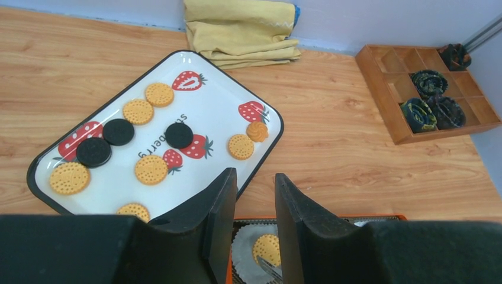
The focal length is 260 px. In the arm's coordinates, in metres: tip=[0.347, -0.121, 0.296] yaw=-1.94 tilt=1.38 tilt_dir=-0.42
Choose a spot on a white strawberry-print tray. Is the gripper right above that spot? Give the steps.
White strawberry-print tray: at (213, 100)
Going straight down, the gripper lands at: (204, 241)
Gap right in the picture ≈ -0.012 m (measured in the arm's xy plane; from this camera angle, the point appears right of the landing spot)
Gap up in the picture ≈ 0.254 m
Picture right, in the arm's axes = (cos(yaw), sin(yaw)) = (cos(-1.94), sin(-1.94)) = (-0.361, -0.933)
Picture up, in the arm's axes = (-sin(yaw), cos(yaw)) = (0.933, -0.361)
Move = gap right * picture right + gap up * picture up = -0.012 * (-0.361, -0.933) + 0.254 * (0.933, -0.361) = (0.241, -0.080) m
New position = tip + move = (0.347, -0.121) + (0.241, -0.080) = (0.588, -0.201) m
Length of the move = sqrt(0.241^2 + (-0.080)^2) = 0.254 m
Lined up (within 0.02 m)? 0.254 >= 0.02, so no
